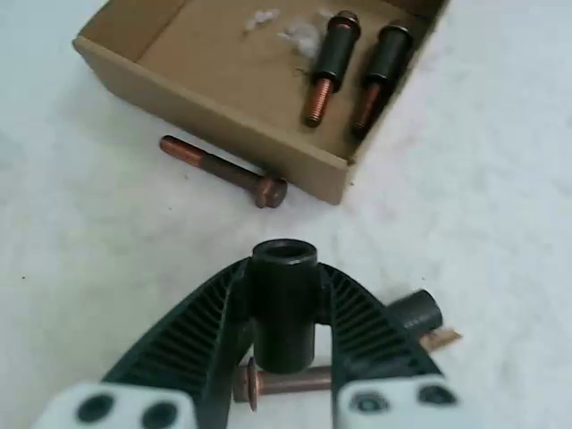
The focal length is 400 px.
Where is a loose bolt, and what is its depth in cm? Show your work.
Position in the image: (223, 170)
Opposite edges: (163, 151), (283, 198)
Span in the image = sqrt((283 - 163)^2 + (198 - 151)^2) = 129 px
Actual span: about 7.3 cm
Distance from the camera = focal length * actual span / span in the image = 400 * 7.3 / 129 = 22.6 cm
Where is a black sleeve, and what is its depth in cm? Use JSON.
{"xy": [284, 308], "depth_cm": 12.1}
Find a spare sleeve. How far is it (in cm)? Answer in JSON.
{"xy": [416, 313], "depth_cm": 17.8}
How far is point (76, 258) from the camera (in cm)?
20.1
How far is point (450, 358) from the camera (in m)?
0.184
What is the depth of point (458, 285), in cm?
19.8
